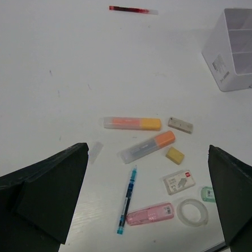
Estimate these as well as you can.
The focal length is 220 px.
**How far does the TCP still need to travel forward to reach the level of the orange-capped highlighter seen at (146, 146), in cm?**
Roughly 16.4 cm.

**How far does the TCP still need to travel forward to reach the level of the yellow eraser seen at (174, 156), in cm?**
Roughly 15.5 cm.

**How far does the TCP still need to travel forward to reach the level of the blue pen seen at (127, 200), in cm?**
Roughly 6.4 cm.

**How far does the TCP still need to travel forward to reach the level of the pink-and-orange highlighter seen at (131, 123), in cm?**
Roughly 20.9 cm.

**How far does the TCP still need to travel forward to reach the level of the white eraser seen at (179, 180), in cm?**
Roughly 10.5 cm.

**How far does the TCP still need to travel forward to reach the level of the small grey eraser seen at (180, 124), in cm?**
Roughly 22.8 cm.

